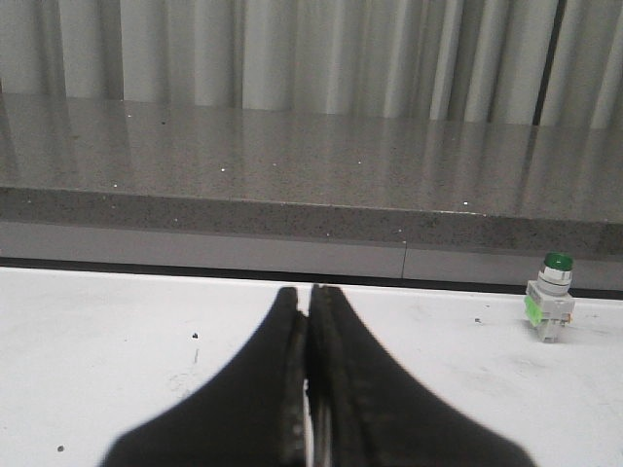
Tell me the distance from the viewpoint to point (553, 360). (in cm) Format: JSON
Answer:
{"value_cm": 43.3}
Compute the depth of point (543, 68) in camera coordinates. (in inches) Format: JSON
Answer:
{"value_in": 41.8}
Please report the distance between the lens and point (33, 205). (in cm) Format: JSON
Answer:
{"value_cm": 52.0}
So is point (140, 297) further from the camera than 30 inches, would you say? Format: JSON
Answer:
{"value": false}
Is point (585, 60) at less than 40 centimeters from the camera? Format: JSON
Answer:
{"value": false}
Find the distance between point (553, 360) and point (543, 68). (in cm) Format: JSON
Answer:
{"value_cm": 82.8}
